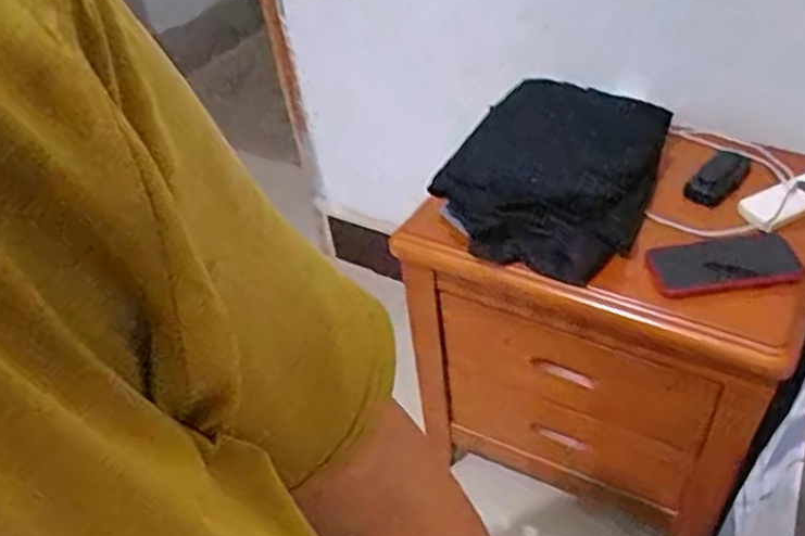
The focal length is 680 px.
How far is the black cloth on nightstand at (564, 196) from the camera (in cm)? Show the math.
Edges: (434, 175), (638, 234)
Actual span ≈ 26.3 cm
Span in pixels = √((638 − 434)² + (234 − 175)²) = 212 px
Depth = focal length × actual span ÷ span in pixels = 680 × 26.3 ÷ 212 = 84.4 cm
